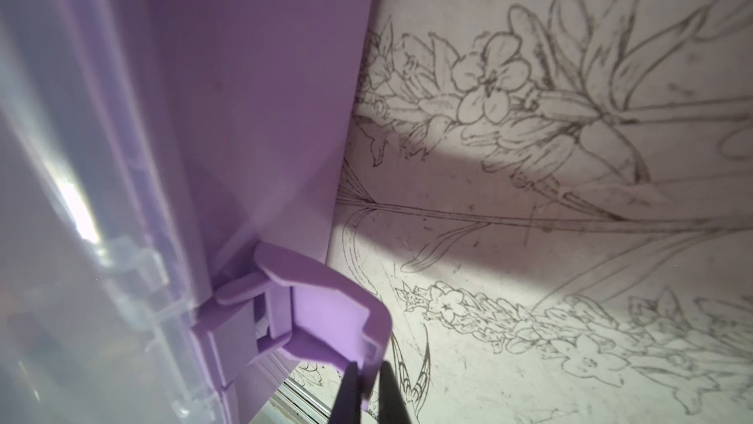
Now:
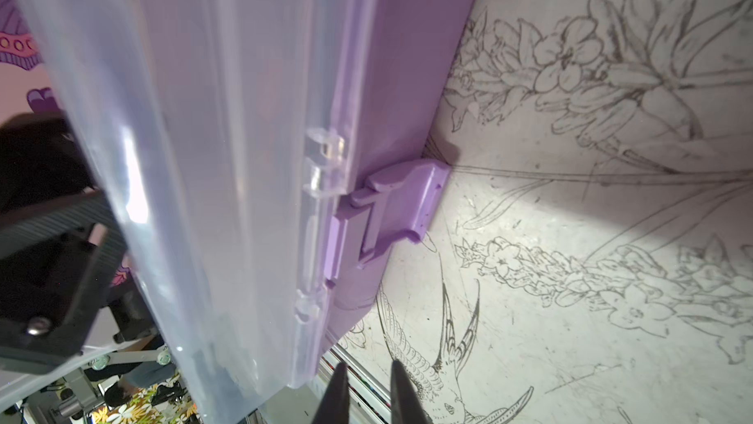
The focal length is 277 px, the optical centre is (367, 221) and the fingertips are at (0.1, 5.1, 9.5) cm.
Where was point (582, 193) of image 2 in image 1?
[523, 239]
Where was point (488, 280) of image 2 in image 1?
[434, 324]
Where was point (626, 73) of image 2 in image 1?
[559, 104]
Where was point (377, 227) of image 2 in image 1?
[286, 309]
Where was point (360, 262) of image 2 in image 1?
[266, 351]
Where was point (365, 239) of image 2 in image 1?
[269, 326]
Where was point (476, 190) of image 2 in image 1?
[410, 231]
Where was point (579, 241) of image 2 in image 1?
[525, 289]
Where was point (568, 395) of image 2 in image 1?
out of view
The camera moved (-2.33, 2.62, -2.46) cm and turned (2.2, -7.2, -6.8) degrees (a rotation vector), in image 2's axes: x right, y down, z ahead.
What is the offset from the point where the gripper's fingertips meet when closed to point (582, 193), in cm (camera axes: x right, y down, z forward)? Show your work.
Match in image 1: (523, 239)
Lens distortion: small
Without the rotation = (523, 239) rotated by (-2.2, 7.2, 6.8) degrees = (569, 274)
Shift in y = 274 − 193 = 81 px
Pixels from centre = 274 − 221 = 53 px
Depth = (focal length × move down − pixels from centre × move ahead) / shift = (277 × 2.62 − 53 × (-2.46)) / 81 = (725.74 − (-130.38)) / 81 = 856.12 / 81 = 10.6 cm
Right of the camera = (x − centre x) × depth / focal length = (582 − 367) × 10.6 / 277 = 8.2 cm
Down from the camera = (y − centre y) × depth / focal length = (193 − 221) × 10.6 / 277 = -1.1 cm
Offset = (right, down, depth) − fingertips = (8.2, -1.1, 10.6) − (0.1, 5.1, 9.5) = (8.1, -6.2, 1.1) cm
Between the fingers? no
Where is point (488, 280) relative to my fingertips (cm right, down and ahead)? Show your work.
Match in image 1: (434, 324)
Lens distortion: small
Without the rotation = (434, 324) rotated by (-2.2, 7.2, 6.8) degrees = (459, 350)
Shift in y = 350 − 280 = 70 px
Pixels from centre = 350 − 221 = 129 px
Depth = (focal length × move down − pixels from centre × move ahead) / shift = (277 × 2.62 − 129 × (-2.46)) / 70 = (725.74 − (-317.34)) / 70 = 1043.08 / 70 = 14.9 cm
Right of the camera ≈ 6.5 cm
Down from the camera ≈ 2.9 cm
Offset = (right, down, depth) − fingertips = (6.5, 2.9, 14.9) − (0.1, 5.1, 9.5) = (6.4, -2.2, 5.4) cm
Between the fingers? no
